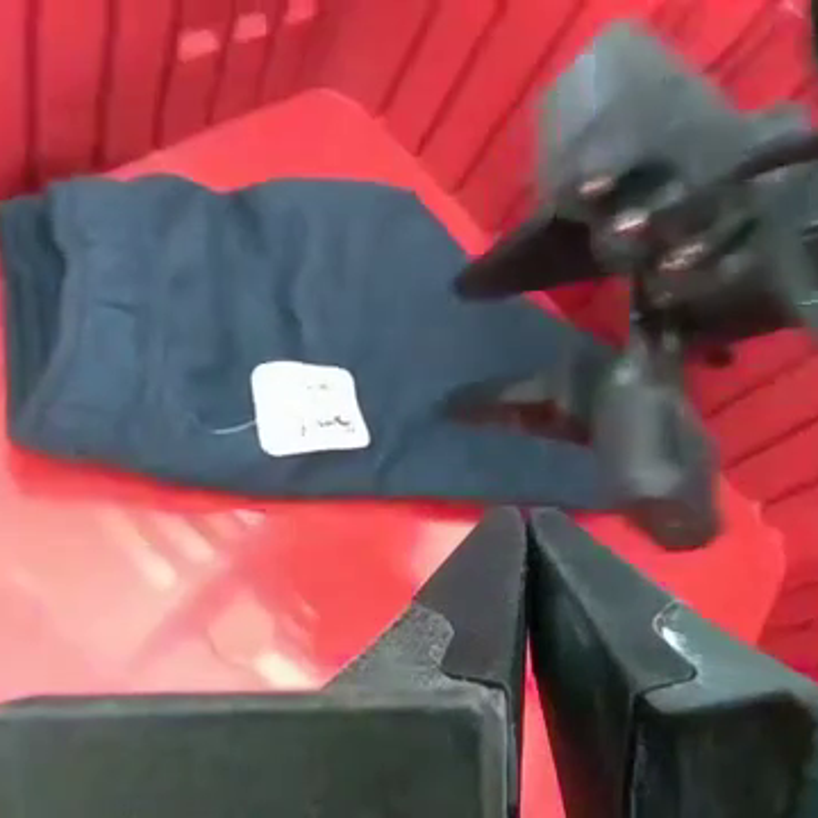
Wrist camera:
<question>Say whether the dark blue-black garment near (246, 341) is less than 5 in from the pincer tips.</question>
<answer>No.</answer>
